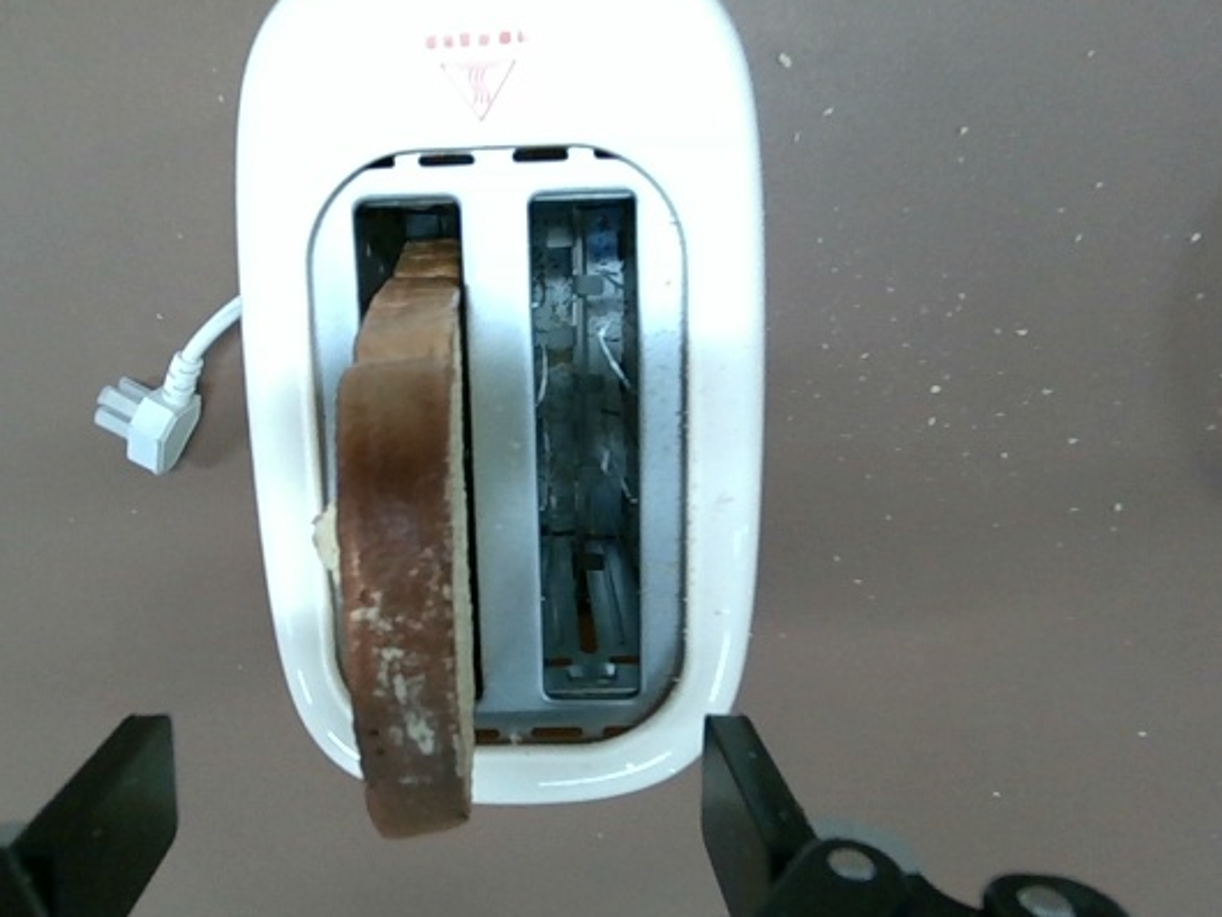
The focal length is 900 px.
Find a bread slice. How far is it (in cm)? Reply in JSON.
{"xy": [403, 571], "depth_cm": 14.7}
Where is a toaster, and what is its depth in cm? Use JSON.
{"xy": [490, 88], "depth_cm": 20.3}
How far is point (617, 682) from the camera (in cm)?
23.7
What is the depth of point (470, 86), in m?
0.20
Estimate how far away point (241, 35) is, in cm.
36.1
